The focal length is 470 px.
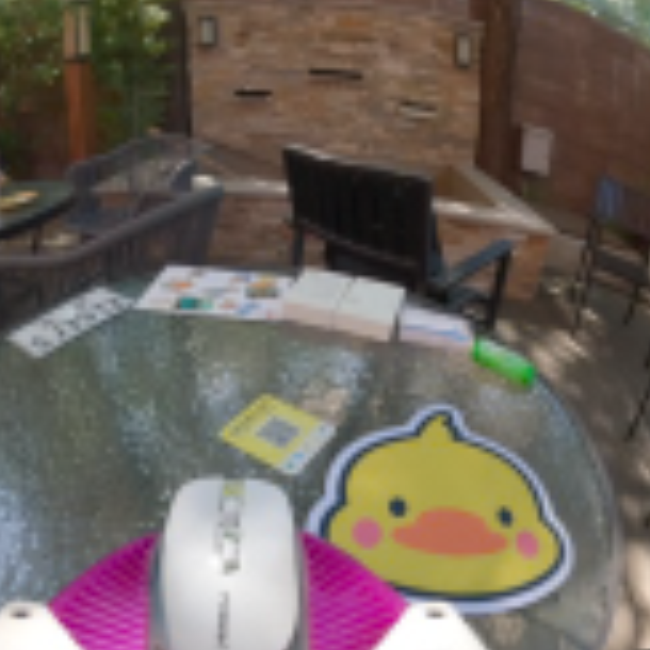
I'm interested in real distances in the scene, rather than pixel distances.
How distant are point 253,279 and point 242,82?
3.688 m

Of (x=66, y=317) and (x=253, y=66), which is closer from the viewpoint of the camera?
(x=66, y=317)

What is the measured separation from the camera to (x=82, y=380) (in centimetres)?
47.3

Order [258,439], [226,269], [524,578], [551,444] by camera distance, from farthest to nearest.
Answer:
[226,269], [551,444], [258,439], [524,578]

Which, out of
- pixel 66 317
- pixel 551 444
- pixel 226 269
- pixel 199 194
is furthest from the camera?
pixel 199 194

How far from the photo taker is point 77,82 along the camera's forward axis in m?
2.800

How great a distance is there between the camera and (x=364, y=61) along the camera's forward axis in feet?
11.792

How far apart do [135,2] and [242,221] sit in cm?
222.3

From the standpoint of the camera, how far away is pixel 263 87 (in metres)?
3.740

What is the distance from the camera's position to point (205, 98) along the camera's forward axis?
12.432 ft

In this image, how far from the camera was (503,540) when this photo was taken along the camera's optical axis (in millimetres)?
349

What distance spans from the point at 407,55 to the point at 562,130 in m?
1.662

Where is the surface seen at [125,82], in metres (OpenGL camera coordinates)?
(-1.492, 2.023, -3.165)

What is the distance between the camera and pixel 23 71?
2.990 m

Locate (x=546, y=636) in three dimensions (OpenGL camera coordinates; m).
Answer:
(0.189, -0.227, -0.266)

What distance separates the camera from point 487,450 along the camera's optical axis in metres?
0.446

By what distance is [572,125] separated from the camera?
12.345ft

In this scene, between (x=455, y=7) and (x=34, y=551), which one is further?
(x=455, y=7)

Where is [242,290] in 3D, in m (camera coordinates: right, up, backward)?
(-0.123, 0.053, -0.696)

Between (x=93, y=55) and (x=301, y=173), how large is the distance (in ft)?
9.716

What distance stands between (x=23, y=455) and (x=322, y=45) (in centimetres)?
409.4

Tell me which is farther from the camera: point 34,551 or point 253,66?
point 253,66

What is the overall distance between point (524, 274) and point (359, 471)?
8.070ft
